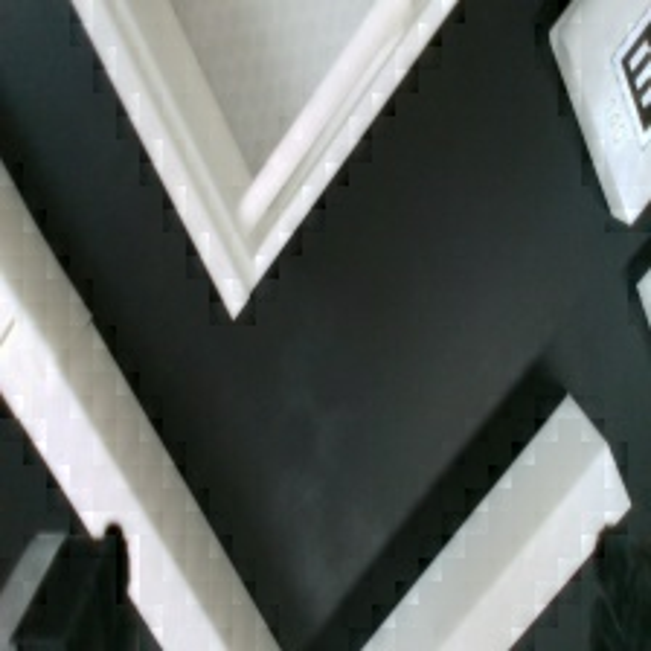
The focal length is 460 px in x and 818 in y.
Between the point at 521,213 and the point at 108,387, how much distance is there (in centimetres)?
17.8

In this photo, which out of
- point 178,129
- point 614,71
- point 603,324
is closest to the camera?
point 178,129

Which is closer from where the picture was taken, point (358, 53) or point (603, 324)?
point (358, 53)

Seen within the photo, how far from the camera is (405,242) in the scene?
197 mm

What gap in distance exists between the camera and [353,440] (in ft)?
0.69

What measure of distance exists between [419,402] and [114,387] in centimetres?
13.2

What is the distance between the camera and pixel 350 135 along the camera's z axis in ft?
0.43

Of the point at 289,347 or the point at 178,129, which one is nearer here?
the point at 178,129

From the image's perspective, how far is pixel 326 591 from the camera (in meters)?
0.22

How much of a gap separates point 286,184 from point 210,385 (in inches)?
3.37

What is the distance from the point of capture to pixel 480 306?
203mm

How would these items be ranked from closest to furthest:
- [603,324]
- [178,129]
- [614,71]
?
[178,129]
[614,71]
[603,324]

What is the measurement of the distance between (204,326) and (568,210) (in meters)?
0.16

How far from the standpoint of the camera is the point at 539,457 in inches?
8.09

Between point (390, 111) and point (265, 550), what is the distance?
0.13 meters

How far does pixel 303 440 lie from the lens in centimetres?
21.0

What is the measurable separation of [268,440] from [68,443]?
79 millimetres

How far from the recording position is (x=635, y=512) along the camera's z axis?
0.729 feet

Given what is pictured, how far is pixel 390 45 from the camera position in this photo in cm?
13.2

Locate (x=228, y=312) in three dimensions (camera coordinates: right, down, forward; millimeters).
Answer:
(-44, -2, 199)

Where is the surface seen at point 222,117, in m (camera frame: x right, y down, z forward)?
(-0.043, -0.045, 0.183)

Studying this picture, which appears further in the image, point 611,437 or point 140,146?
point 611,437

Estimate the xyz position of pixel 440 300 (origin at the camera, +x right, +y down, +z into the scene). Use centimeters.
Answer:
(4.8, -0.5, 20.1)
